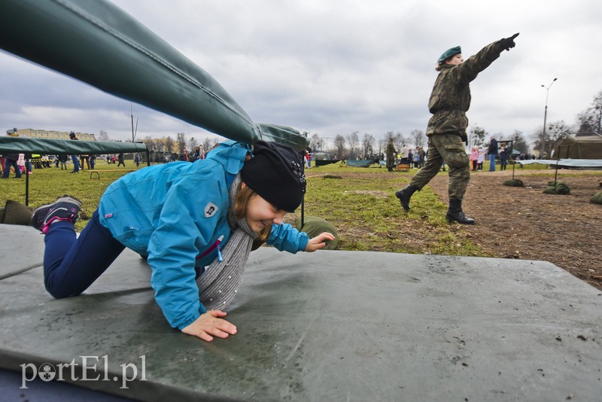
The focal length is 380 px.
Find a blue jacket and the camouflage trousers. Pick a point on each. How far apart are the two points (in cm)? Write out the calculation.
Blue jacket: at (181, 223), depth ≈ 105.6 cm
Camouflage trousers: at (453, 161), depth ≈ 314.2 cm
Gap in the image plane ≈ 163.3 cm
Depth gap = 314.2 - 105.6 = 208.6 cm
Distance = sqrt(gap in the image plane^2 + depth gap^2) = sqrt(163.3^2 + 208.6^2) = 264.9 cm
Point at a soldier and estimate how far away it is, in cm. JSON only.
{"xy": [452, 125], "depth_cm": 314.8}
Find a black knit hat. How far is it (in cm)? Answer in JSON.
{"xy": [275, 175], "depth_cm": 116.4}
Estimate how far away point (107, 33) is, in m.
0.71
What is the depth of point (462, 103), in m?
3.19
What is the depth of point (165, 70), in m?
0.85
